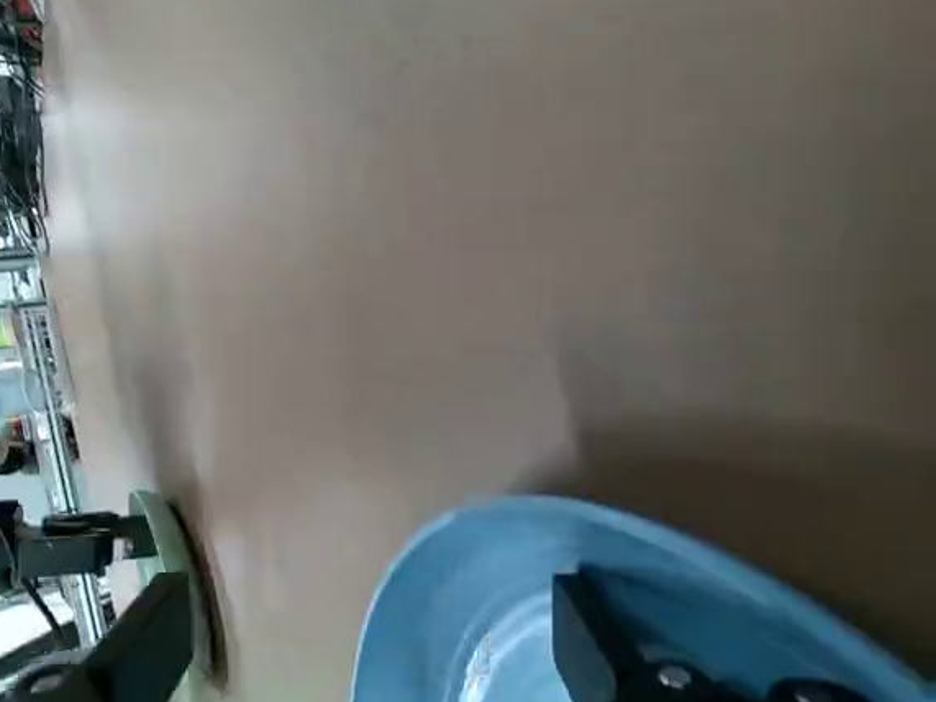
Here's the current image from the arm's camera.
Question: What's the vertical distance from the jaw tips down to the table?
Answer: around 2.8 cm

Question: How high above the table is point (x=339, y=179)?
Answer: around 0.0 cm

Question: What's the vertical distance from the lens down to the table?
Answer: around 9.4 cm

